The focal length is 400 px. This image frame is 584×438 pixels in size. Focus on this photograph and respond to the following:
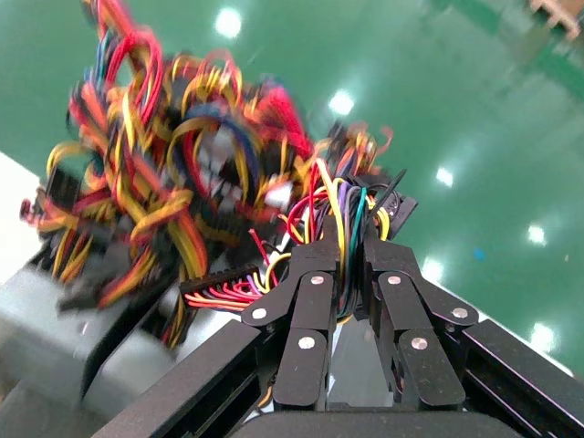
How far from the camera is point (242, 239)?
0.27 meters

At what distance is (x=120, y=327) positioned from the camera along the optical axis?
247mm

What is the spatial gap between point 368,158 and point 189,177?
0.638 feet

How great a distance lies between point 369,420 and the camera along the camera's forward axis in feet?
0.21

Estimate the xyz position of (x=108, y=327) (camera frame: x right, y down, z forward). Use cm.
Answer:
(-10.5, 6.2, 23.5)

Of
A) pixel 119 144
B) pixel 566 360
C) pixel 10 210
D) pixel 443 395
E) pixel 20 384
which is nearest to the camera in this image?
pixel 443 395

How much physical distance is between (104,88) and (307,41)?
2047 mm

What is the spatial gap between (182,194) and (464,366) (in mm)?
172

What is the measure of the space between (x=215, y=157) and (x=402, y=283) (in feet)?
0.63

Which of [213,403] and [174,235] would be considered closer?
[213,403]

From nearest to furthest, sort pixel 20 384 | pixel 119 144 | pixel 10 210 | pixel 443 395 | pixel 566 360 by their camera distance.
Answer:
pixel 443 395 → pixel 119 144 → pixel 20 384 → pixel 10 210 → pixel 566 360

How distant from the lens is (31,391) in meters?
0.31

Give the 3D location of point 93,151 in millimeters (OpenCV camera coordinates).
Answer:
(-107, -37, 225)

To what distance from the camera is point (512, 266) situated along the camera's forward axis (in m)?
1.63

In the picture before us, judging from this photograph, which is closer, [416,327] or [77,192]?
[416,327]

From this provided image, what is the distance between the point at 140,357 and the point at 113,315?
1.26 inches

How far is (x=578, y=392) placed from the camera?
71mm

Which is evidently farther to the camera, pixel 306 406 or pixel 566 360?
pixel 566 360

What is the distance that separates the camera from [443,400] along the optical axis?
0.07 m

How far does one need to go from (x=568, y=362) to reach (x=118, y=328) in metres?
1.76

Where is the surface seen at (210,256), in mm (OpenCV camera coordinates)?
(-53, 25, 268)

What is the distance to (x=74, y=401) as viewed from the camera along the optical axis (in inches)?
11.91

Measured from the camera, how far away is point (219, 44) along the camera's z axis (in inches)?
72.60
